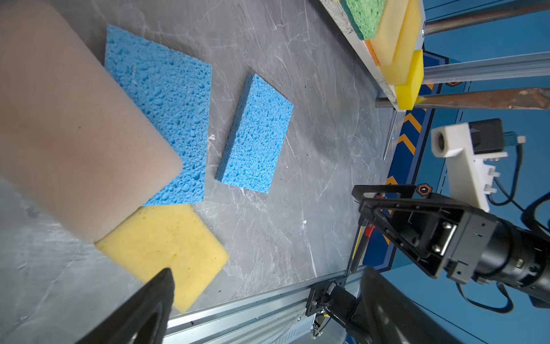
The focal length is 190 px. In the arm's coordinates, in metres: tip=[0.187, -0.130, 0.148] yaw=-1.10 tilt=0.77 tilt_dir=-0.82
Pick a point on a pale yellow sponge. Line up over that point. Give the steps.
Pale yellow sponge: pixel (166, 247)
Going straight down, the gripper lands at: (184, 206)
Error right in the image ≈ -0.014 m
Error up in the image ≈ -0.040 m
Image right, in the arm's axes = (cos(yaw), sin(yaw)) = (cos(-1.10), sin(-1.10)) = (0.454, -0.891)
Image up, in the arm's axes = (-sin(yaw), cos(yaw)) = (0.891, 0.454)
Move = error right · image right + error up · image up = -0.014 · (0.454, -0.891) + (-0.040) · (0.891, 0.454) = (-0.042, -0.006) m
Target = tip + move = (0.187, -0.130) + (-0.042, -0.006) = (0.145, -0.136) m
Distance to move = √((-0.042)² + (-0.006)²) = 0.042 m
Lined up before moving (within 0.02 m)? 0.042 ≥ 0.02, so no
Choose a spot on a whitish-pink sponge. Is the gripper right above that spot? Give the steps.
Whitish-pink sponge: pixel (74, 127)
Going straight down, the gripper lands at: (184, 206)
Error right in the image ≈ -0.055 m
Error up in the image ≈ 0.065 m
Image right, in the arm's axes = (cos(yaw), sin(yaw)) = (cos(-1.10), sin(-1.10)) = (0.454, -0.891)
Image up, in the arm's axes = (-sin(yaw), cos(yaw)) = (0.891, 0.454)
Move = error right · image right + error up · image up = -0.055 · (0.454, -0.891) + 0.065 · (0.891, 0.454) = (0.033, 0.079) m
Target = tip + move = (0.187, -0.130) + (0.033, 0.079) = (0.220, -0.051) m
Distance to move = √(0.033² + 0.079²) = 0.086 m
Lined up (within 0.02 m)? 0.086 ≥ 0.02, so no
